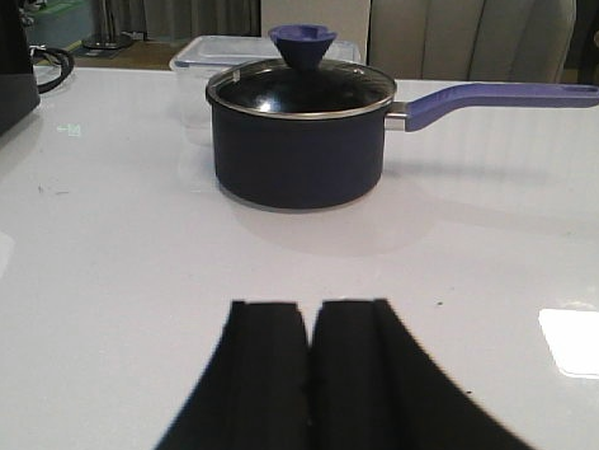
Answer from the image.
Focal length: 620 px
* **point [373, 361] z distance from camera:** 10.1 cm
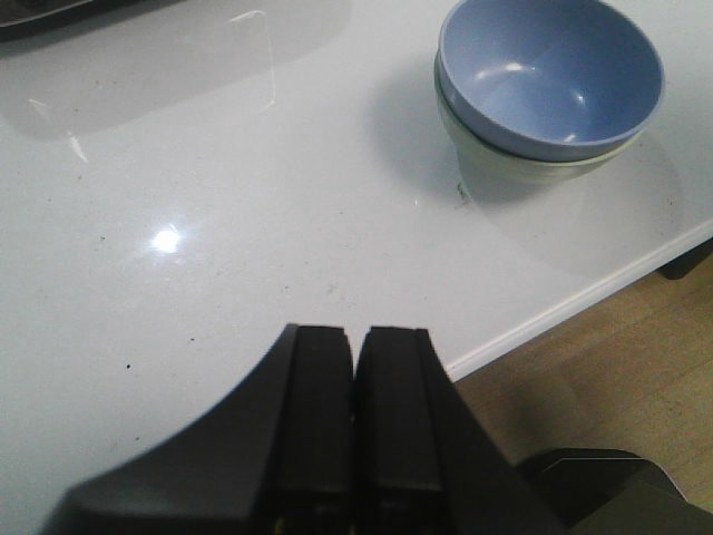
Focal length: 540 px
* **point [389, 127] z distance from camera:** 38.7 cm
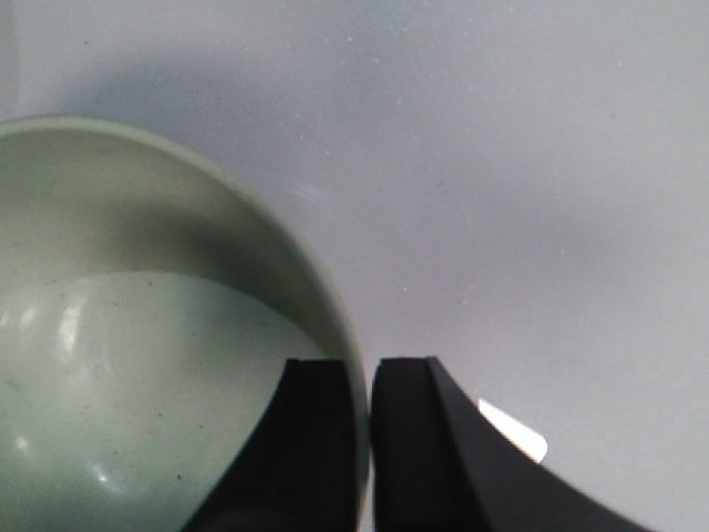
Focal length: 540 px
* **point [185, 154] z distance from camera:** 14.5 cm
